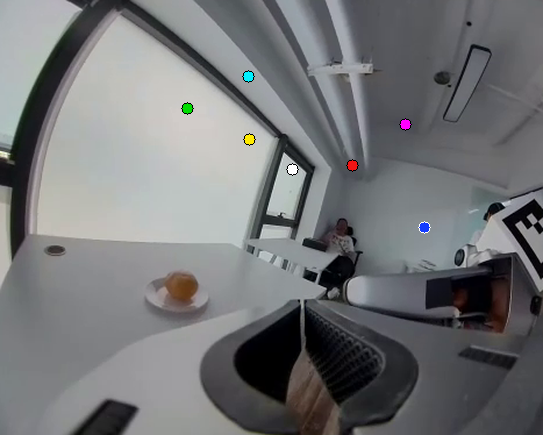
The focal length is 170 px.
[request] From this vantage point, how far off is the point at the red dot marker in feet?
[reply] 7.4 feet
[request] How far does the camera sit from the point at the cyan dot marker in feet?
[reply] 2.9 feet
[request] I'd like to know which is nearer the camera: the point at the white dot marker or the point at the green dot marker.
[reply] the point at the green dot marker
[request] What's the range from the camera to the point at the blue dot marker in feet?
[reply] 6.9 feet
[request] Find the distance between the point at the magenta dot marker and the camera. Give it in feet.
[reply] 7.5 feet
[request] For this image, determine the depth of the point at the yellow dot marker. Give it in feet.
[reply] 4.5 feet
